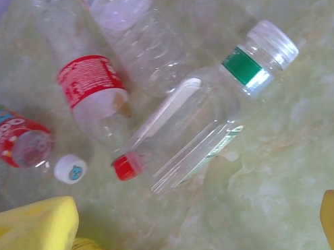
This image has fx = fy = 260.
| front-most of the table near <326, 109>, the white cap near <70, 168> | table |
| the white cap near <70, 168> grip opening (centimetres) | 3.3 |
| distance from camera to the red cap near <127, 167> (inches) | 9.9 |
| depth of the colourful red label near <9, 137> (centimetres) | 31.6 |
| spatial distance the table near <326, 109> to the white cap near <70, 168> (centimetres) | 26.8 |
